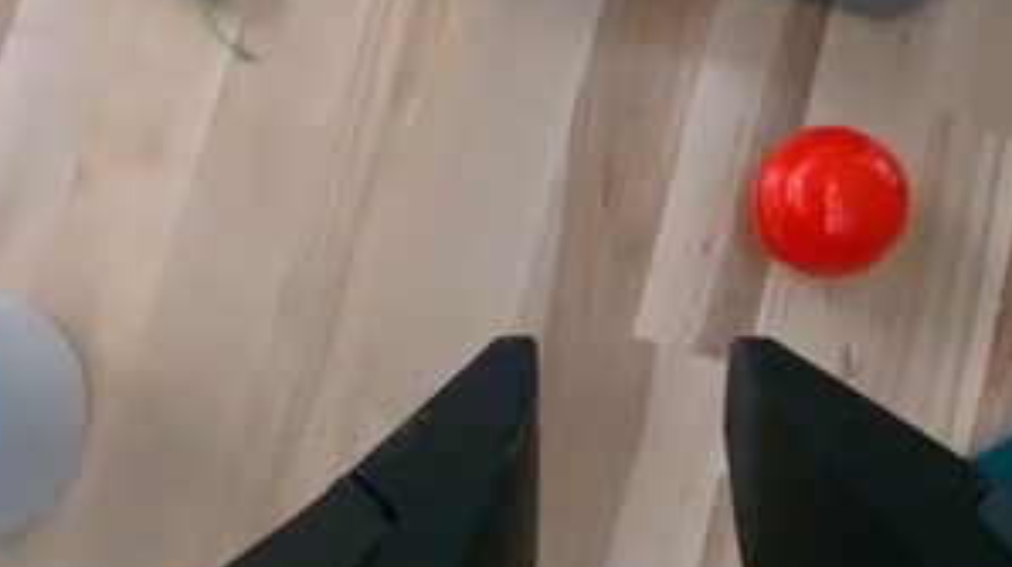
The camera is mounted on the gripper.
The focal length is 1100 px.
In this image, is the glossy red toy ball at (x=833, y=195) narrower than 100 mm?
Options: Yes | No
Yes
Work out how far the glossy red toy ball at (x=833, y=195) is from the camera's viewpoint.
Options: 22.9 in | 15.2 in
15.2 in
